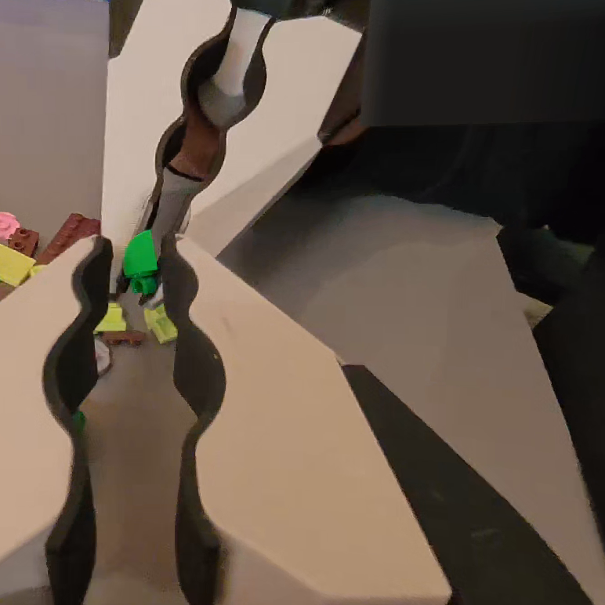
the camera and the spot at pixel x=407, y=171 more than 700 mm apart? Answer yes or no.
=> No
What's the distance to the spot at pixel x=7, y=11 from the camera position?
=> 377 mm
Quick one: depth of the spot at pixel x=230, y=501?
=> 74 mm
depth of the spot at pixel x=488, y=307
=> 333 mm
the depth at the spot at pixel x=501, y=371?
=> 302 mm
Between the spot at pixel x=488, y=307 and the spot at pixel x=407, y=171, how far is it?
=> 83 mm
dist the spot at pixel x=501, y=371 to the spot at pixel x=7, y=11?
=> 358 mm
